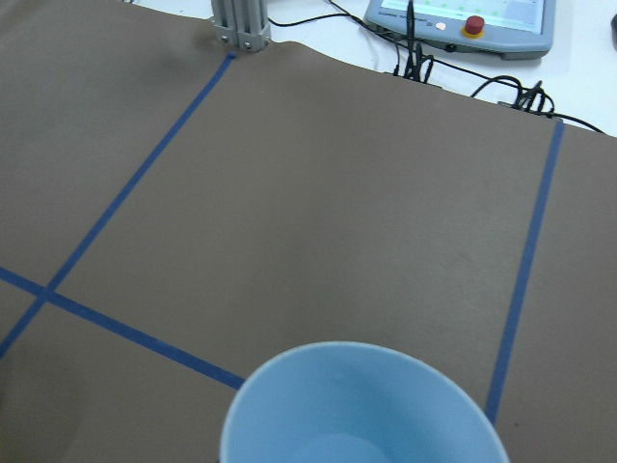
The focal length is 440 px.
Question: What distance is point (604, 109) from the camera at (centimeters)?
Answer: Point (604, 109) has a depth from the camera of 65.0 cm.

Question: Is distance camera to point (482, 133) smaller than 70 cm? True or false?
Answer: True

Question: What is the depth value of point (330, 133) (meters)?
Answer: From the lens, point (330, 133) is about 0.501 m away.

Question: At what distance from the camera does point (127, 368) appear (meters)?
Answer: Point (127, 368) is at a depth of 0.368 m.

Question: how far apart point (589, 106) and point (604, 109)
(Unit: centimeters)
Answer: distance from point (589, 106) to point (604, 109) is roughly 2.1 cm

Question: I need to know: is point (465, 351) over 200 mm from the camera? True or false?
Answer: True

